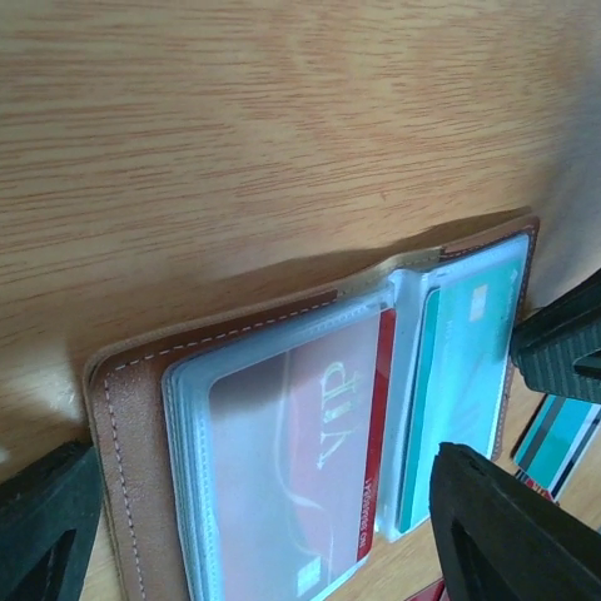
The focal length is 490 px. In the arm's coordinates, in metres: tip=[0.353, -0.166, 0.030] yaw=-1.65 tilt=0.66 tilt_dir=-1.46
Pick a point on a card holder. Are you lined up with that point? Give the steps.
Card holder: pixel (124, 376)
Spot straight below the gripper: (236, 445)
Gap right in the image: about -0.019 m
Gap up in the image: about 0.019 m
Image right, in the arm's axes = (cos(yaw), sin(yaw)) = (cos(-1.65), sin(-1.65)) = (-0.079, -0.997)
Image up, in the arm's axes = (-sin(yaw), cos(yaw)) = (0.997, -0.079)
Move = gap right * image right + gap up * image up = -0.019 * (-0.079, -0.997) + 0.019 * (0.997, -0.079) = (0.020, 0.017) m
Goal = tip + move = (0.353, -0.166) + (0.020, 0.017) = (0.373, -0.149) m
Length of the move = sqrt(0.020^2 + 0.017^2) = 0.026 m
Lined up (within 0.02 m)? 0.026 >= 0.02, so no
